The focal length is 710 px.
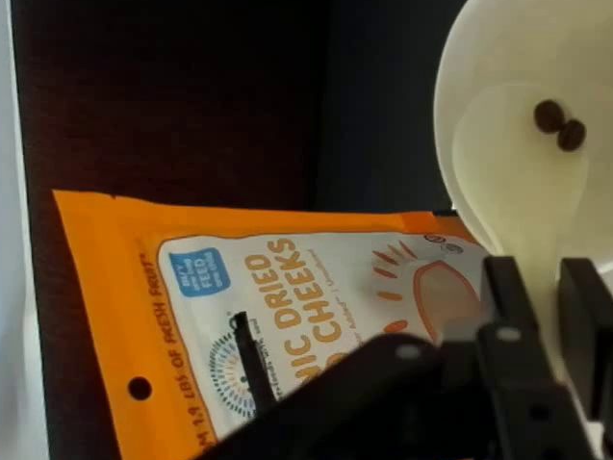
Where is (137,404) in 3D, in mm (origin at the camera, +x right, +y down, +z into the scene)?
(-51, 54, 226)

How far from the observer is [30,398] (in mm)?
1108

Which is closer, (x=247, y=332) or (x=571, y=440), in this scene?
(x=571, y=440)

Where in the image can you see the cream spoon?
(523, 166)

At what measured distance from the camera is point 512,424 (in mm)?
92

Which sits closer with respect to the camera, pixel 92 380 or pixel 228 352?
pixel 228 352

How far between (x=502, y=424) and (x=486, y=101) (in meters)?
0.14

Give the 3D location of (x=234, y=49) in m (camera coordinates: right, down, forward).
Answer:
(-0.082, -0.212, 0.852)

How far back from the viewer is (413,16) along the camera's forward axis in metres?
0.74

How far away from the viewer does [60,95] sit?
806mm

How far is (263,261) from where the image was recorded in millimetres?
287

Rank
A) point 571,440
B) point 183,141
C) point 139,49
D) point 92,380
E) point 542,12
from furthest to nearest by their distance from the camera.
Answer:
1. point 92,380
2. point 183,141
3. point 139,49
4. point 542,12
5. point 571,440

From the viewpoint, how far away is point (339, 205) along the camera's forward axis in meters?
0.91

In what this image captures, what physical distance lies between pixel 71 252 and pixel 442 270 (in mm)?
155

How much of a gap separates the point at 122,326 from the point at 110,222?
39mm

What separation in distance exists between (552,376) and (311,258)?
19.0 cm

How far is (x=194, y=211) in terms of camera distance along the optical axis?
0.29 meters

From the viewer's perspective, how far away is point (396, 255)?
12.39 inches
